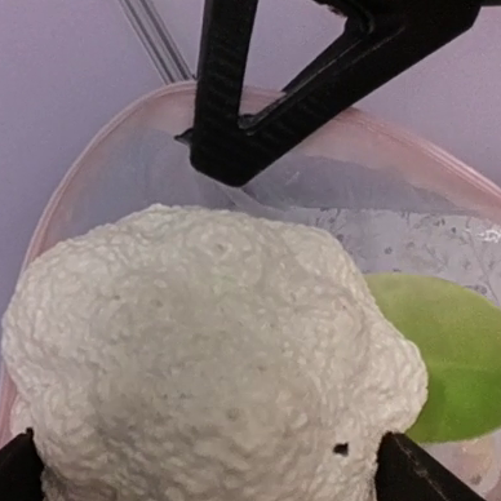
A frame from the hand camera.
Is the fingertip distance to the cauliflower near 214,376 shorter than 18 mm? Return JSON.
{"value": false}
